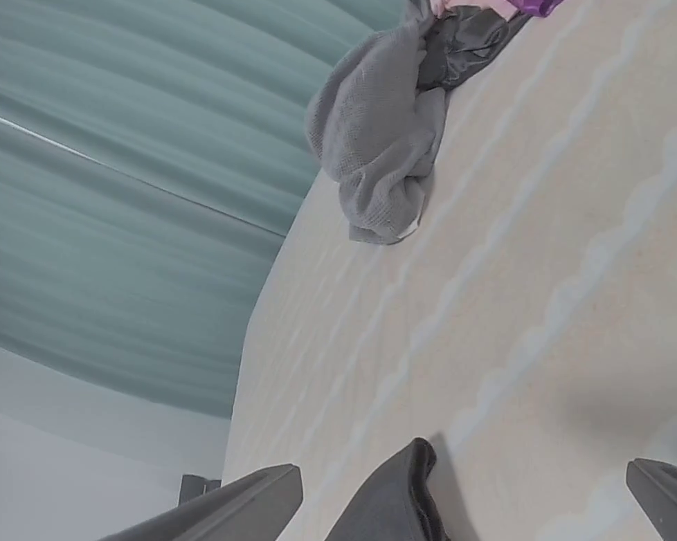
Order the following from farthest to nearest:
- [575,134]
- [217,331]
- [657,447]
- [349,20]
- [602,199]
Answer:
[217,331]
[349,20]
[575,134]
[602,199]
[657,447]

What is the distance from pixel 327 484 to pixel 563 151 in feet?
1.059

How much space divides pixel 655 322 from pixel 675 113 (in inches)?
3.76

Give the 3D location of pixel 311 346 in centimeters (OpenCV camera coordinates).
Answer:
(-3.9, 10.1, 49.1)

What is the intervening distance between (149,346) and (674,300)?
8.439 ft

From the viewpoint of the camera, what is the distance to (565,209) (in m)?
0.150

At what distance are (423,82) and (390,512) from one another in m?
0.395

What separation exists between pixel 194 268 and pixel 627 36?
2.007 meters

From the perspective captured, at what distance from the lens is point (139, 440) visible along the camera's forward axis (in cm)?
227.2

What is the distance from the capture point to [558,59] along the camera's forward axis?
0.197 meters

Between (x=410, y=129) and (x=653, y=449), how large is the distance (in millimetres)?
335

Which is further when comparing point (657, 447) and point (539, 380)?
point (539, 380)

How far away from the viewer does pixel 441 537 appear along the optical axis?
0.448 feet

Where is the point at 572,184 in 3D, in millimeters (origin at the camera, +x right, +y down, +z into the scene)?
(112, -45, 150)

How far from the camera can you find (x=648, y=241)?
0.102m

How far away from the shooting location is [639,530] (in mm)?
68

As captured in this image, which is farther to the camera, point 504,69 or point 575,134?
point 504,69

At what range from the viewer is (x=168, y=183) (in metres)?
1.642

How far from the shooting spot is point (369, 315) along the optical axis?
335mm

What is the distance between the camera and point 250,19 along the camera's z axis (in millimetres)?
1270

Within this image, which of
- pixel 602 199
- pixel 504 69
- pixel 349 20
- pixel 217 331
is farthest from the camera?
pixel 217 331

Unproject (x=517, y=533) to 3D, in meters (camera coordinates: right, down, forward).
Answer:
(0.066, 0.108, 0.112)
